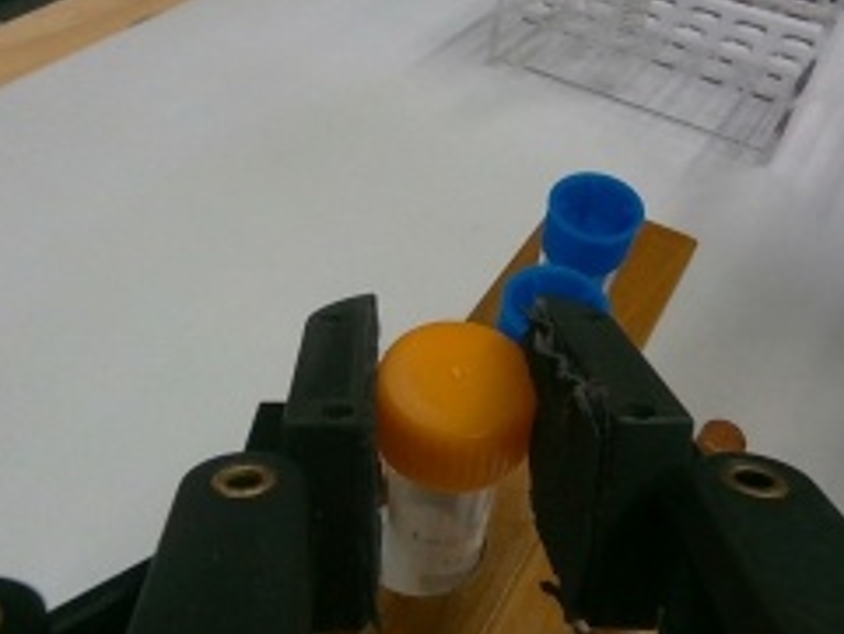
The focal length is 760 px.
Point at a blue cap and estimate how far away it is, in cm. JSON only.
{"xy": [597, 204], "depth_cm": 13.2}
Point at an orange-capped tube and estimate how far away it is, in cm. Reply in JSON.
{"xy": [457, 397], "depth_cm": 9.0}
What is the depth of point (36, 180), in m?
0.329
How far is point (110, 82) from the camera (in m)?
0.388
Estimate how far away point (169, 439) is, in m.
0.240
